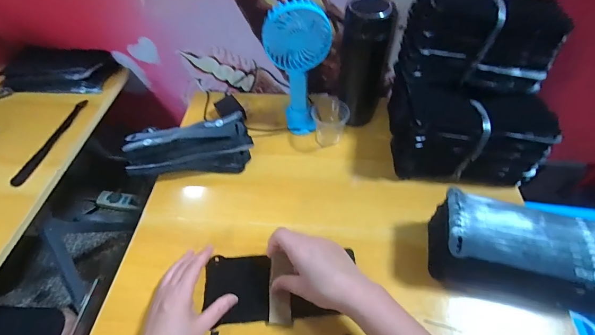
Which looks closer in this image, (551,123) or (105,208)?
(551,123)

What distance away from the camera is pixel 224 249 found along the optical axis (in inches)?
16.87

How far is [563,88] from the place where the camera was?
1.36 meters

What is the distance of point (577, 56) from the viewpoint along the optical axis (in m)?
1.30

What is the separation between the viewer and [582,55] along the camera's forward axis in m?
1.29

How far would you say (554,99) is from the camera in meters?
1.40

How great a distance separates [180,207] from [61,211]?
0.82 m

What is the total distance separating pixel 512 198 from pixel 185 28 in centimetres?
67.5

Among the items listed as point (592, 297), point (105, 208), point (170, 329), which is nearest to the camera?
point (170, 329)

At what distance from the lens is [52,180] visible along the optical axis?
48.5cm

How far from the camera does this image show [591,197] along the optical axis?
114.8 cm

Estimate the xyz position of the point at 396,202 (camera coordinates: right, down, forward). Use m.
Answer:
(0.156, 0.054, 0.467)

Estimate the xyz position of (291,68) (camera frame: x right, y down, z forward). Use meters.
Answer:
(-0.010, -0.166, 0.503)

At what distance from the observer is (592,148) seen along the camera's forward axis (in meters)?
1.18

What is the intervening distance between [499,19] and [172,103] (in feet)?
2.29

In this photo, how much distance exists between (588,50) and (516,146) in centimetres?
131.9

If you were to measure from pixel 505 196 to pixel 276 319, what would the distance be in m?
0.41

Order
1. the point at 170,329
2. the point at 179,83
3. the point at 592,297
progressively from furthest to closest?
1. the point at 179,83
2. the point at 592,297
3. the point at 170,329

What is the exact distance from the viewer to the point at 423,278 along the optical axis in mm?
404

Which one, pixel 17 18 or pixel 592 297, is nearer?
pixel 592 297

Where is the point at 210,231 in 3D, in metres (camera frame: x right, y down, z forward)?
(-0.130, 0.096, 0.446)

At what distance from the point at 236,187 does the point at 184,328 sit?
21.8 cm

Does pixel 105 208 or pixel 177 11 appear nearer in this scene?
pixel 177 11
